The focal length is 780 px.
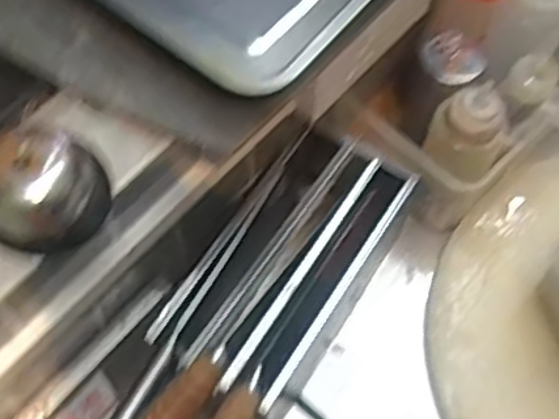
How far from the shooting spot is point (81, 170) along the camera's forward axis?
554 mm

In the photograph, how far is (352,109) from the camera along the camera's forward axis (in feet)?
2.556

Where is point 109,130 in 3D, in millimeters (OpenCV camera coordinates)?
(-129, -60, 588)

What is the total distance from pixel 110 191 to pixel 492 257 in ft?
1.301

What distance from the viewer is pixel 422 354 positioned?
2.546 ft

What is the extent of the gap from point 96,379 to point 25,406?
66 mm

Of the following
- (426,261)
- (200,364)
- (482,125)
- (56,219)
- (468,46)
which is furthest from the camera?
(426,261)

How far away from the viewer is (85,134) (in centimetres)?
58.7

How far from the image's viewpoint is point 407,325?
79.5 cm

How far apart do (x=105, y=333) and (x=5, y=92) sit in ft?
0.752

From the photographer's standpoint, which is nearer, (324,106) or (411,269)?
(324,106)

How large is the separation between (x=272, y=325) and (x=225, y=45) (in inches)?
9.15

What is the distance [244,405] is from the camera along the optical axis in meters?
0.619

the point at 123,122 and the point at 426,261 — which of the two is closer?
the point at 123,122

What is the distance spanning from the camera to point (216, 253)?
0.687 metres

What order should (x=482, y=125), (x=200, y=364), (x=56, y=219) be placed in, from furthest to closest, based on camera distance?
(x=482, y=125), (x=200, y=364), (x=56, y=219)

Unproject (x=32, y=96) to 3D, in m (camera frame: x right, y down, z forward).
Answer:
(-0.191, -0.087, 0.601)

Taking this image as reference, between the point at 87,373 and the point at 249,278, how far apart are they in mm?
168

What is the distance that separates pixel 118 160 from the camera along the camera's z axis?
1.900 ft

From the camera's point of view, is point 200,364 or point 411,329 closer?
point 200,364

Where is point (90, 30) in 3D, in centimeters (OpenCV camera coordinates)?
(-14.6, -13.8, 60.3)

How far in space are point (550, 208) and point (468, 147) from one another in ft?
0.630

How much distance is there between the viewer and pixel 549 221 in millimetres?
829
